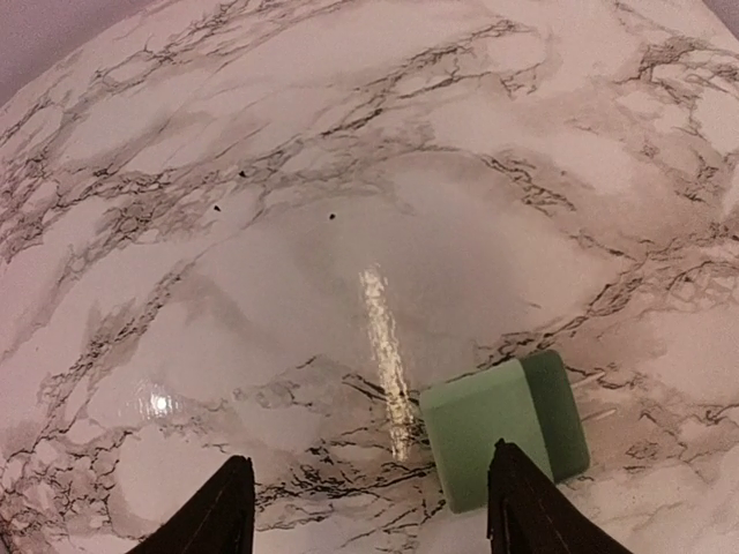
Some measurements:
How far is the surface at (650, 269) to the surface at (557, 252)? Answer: Approximately 0.042 m.
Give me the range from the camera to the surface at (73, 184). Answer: Approximately 0.208 m.
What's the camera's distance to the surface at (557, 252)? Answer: 0.140 m or so.
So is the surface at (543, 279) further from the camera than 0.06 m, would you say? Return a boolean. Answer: True
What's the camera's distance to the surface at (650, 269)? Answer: The depth is 0.130 m.
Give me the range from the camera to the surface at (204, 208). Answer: 0.176 m or so.
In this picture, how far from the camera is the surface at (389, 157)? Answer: About 0.165 m from the camera.
